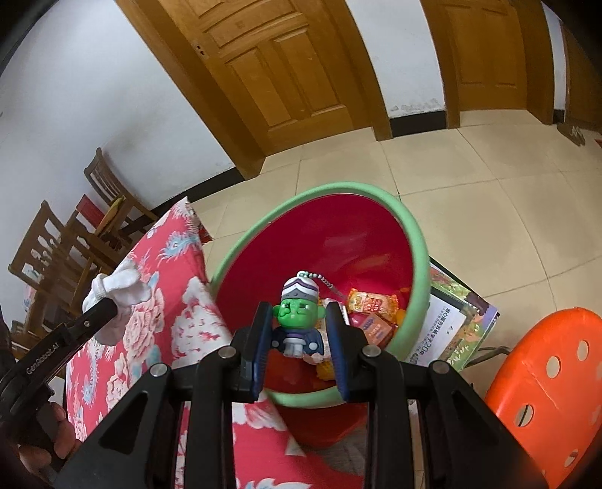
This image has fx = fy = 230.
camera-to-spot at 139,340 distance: 23.3 centimeters
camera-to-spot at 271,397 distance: 15.7 centimeters
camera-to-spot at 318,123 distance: 131.9 centimeters
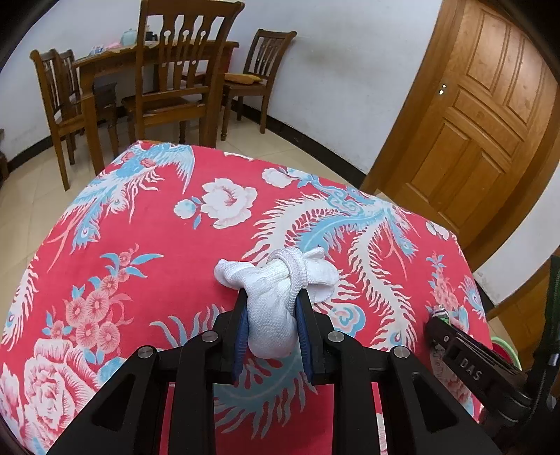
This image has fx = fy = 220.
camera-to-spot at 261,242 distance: 18.9 centimeters
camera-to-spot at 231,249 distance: 17.7 centimeters
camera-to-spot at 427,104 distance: 88.0 centimeters
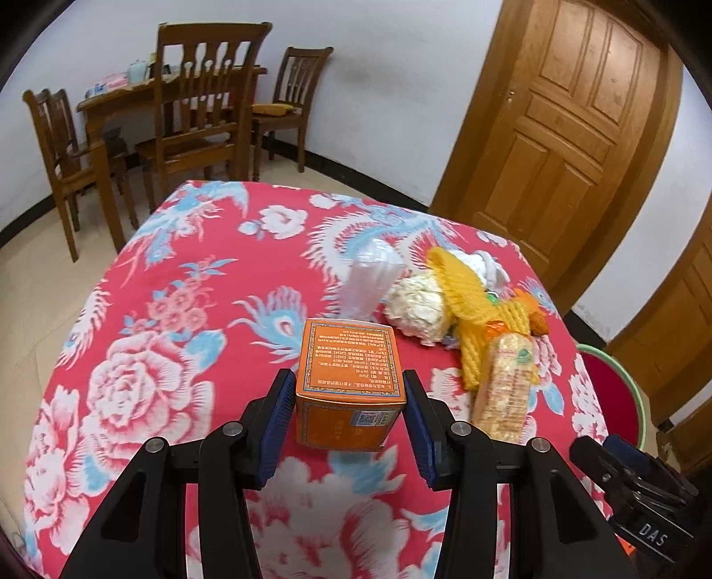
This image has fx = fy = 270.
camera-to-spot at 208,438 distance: 6.7 centimeters
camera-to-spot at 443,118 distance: 111.2 centimeters
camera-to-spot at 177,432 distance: 13.6 centimeters
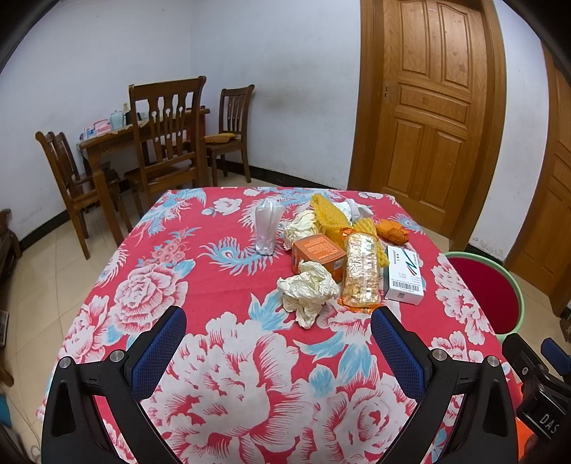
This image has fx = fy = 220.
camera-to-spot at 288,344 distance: 19.9 centimeters
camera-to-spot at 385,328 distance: 8.9 centimeters
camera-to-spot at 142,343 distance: 7.0 centimeters
